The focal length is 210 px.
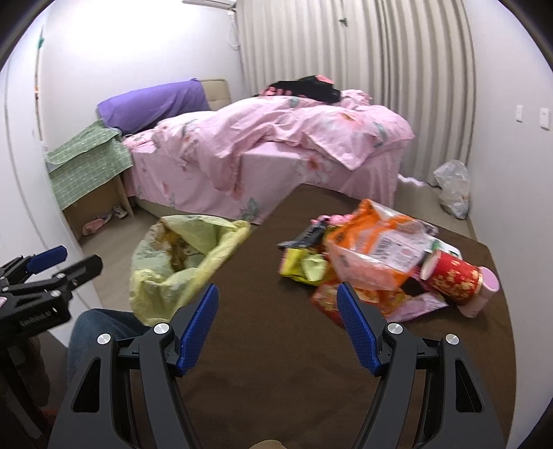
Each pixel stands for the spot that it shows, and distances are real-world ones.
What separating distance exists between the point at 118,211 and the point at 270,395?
199.1 cm

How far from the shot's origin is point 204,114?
0.71m

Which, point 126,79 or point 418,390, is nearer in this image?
point 418,390

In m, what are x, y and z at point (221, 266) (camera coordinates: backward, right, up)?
(-0.306, -0.082, -0.050)

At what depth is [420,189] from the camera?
1673 millimetres

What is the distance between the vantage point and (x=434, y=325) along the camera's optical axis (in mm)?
214

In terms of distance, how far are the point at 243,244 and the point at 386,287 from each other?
0.23 metres

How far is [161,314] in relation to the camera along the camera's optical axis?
0.976 feet

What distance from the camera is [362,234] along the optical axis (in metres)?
0.28

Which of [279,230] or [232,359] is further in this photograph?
[279,230]

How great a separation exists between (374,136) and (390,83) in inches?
70.27

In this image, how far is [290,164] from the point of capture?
0.56 m

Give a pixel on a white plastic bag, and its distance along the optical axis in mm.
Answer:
[452, 185], 1220 mm

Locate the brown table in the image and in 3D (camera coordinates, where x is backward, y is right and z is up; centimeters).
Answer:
[263,362], at (-19.6, -1.4, -13.8)

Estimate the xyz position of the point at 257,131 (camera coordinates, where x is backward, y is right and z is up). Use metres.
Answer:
(-0.625, -0.060, 0.320)

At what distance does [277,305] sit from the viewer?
0.840 feet

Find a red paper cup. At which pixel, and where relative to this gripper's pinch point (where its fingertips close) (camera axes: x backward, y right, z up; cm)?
(449, 280), offset (-8.4, 23.3, -2.9)

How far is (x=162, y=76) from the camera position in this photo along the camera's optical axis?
1.54 m

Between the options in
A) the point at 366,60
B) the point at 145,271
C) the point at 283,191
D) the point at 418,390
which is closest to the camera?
the point at 418,390

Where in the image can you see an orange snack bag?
(376, 249)

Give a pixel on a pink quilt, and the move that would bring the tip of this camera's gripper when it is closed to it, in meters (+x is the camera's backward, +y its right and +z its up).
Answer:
(283, 137), offset (-0.442, 0.019, 0.308)

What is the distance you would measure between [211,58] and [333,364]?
2.94m

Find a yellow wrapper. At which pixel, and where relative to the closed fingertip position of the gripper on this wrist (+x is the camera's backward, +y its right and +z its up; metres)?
[303, 269], offset (-0.153, 0.035, -0.013)
